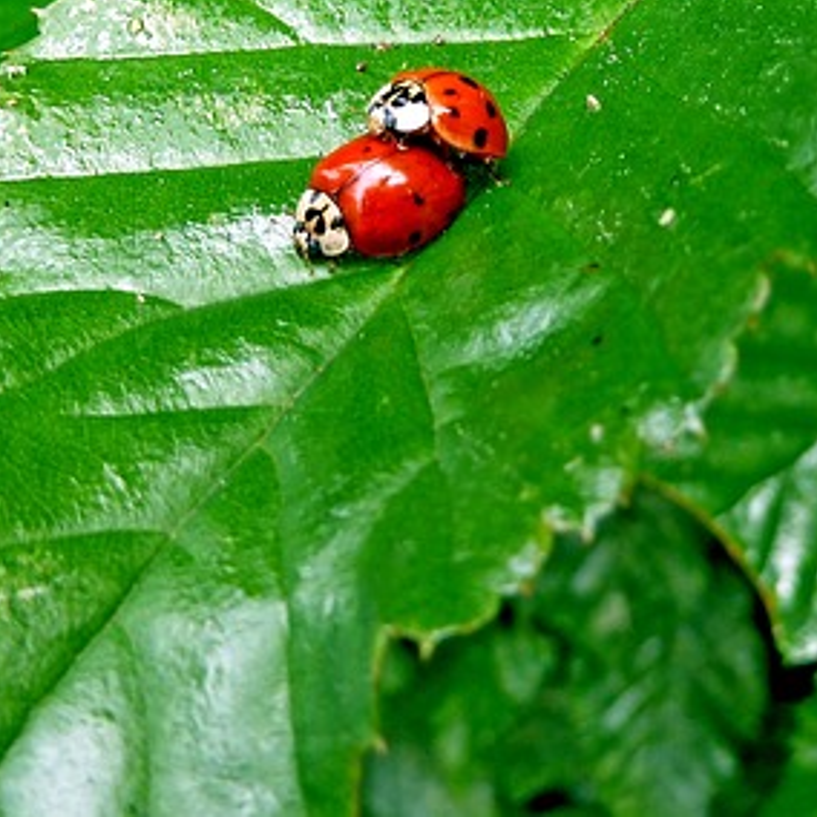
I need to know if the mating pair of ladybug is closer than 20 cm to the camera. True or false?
true
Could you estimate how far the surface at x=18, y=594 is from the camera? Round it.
I'd say 7 cm.
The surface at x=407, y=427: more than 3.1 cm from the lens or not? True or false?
true
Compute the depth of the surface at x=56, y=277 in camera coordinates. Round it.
Looks like 8 cm.
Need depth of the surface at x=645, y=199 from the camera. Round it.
Around 8 cm.
